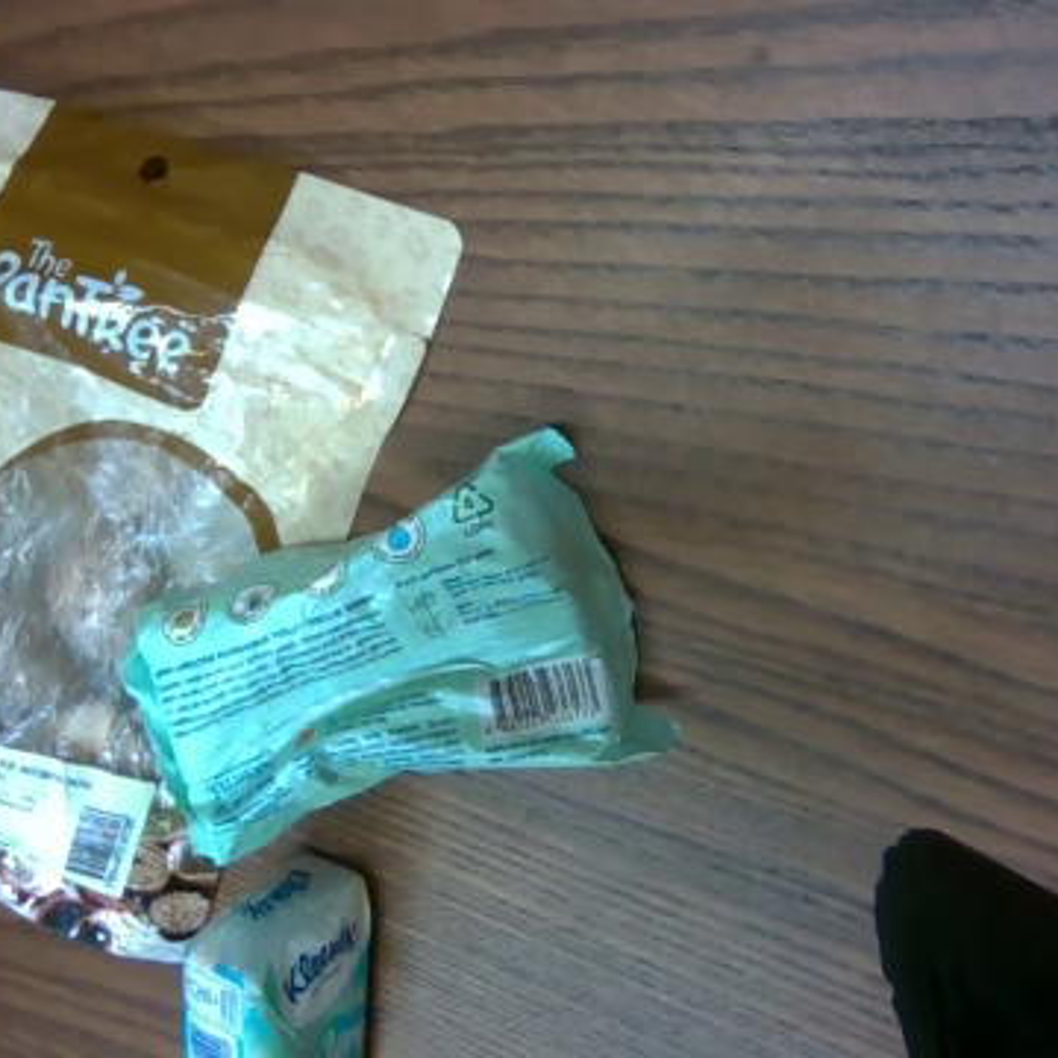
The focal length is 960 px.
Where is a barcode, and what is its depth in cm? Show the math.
Location: (553, 695)
Opposite edges: (493, 705), (603, 686)
Apparent size = √((603 − 493)² + (705 − 686)²) = 112 px
Real size ≈ 2.5 cm
Distance from the camera = focal length × real size ÷ apparent size = 960 × 2.5 ÷ 112 = 21.4 cm
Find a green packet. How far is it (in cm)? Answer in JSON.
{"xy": [415, 648], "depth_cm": 21.8}
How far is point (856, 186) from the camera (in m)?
0.194
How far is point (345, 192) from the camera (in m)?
0.230
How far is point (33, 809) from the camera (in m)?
0.260
